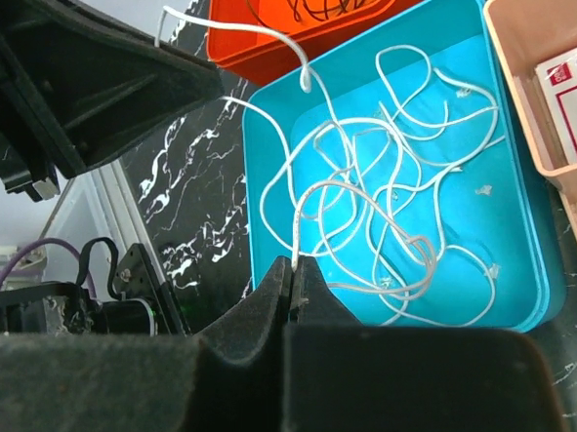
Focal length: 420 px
I'm trying to figure out if the spot at pixel [336, 207] or the spot at pixel [242, 42] is closer to the camera. Which?
=> spot at pixel [336, 207]
I'm trying to figure out if the spot at pixel [0, 69] or the spot at pixel [103, 91] is closer to the camera. Which?
=> spot at pixel [0, 69]
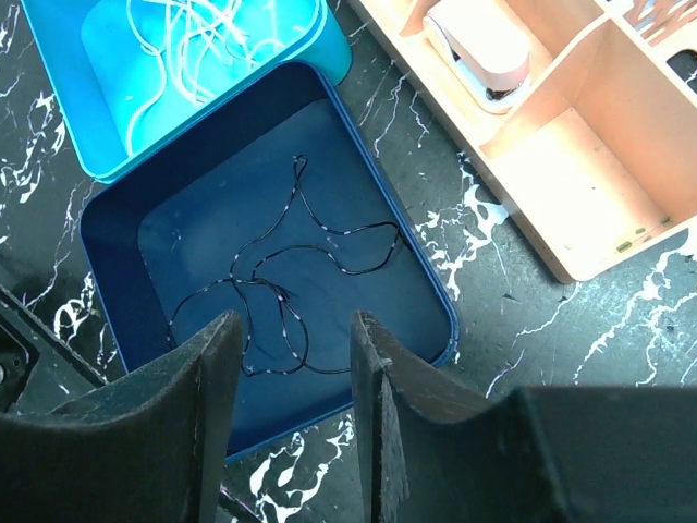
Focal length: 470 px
I'm trying to figure out if the spot at pixel [107, 429] or the spot at pixel [506, 170] is closer to the camera. Which?
=> spot at pixel [107, 429]
I'm trying to figure out if the spot at pixel [554, 137] or the spot at pixel [50, 184] is closer to the camera. Which?
=> spot at pixel [554, 137]
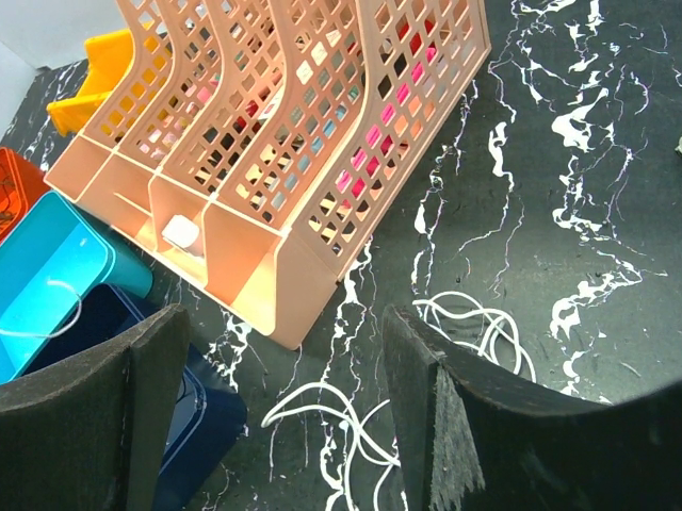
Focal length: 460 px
I'm trying to figure out if the spot at pixel [432, 42] or the spot at pixel [127, 161] is closer to the camera. Which?
=> spot at pixel [432, 42]
I'm trying to figure out if the spot at pixel [410, 120] or the spot at pixel [41, 40] is closer to the camera. Which?
=> spot at pixel [410, 120]
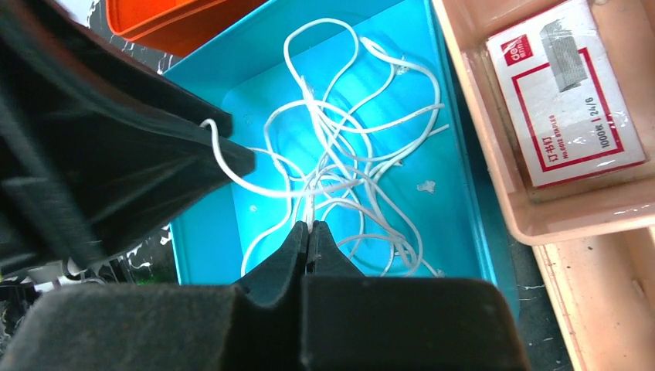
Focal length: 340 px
I'm trying to figure out if the spot at pixel [154, 76] or the spot at pixel [204, 270] is closer to the camera. Which?
=> spot at pixel [154, 76]
I'm trying to figure out if the spot at pixel [539, 161] or the spot at pixel [330, 28] is closer to the camera. Which?
=> spot at pixel [539, 161]
